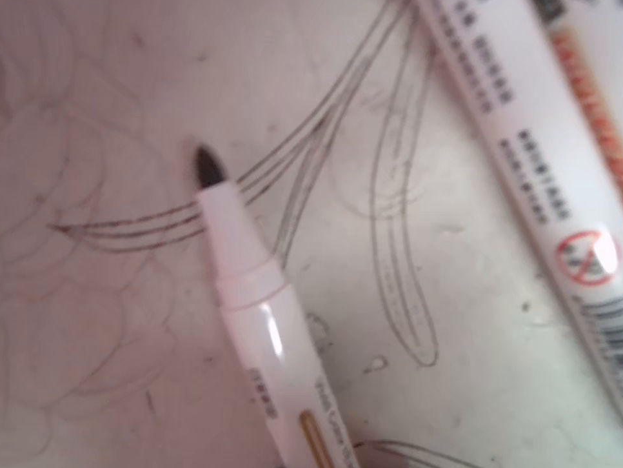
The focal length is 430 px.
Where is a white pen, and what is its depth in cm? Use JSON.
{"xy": [262, 312], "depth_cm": 7.5}
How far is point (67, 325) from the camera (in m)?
0.09
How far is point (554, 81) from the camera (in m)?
0.06
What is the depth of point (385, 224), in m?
0.08
